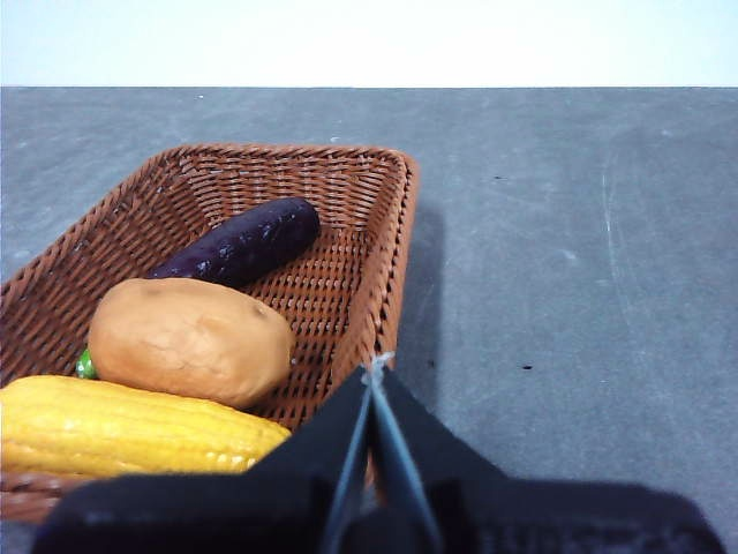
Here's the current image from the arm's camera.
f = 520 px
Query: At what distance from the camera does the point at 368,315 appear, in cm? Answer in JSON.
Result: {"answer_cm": 23.2}
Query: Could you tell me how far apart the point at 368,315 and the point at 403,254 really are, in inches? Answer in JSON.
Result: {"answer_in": 2.0}
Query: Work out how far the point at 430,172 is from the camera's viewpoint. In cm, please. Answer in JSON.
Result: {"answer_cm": 48.5}
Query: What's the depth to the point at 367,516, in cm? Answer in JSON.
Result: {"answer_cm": 9.2}
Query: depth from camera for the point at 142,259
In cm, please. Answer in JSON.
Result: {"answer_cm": 33.0}
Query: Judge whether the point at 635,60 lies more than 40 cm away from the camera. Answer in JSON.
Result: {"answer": true}
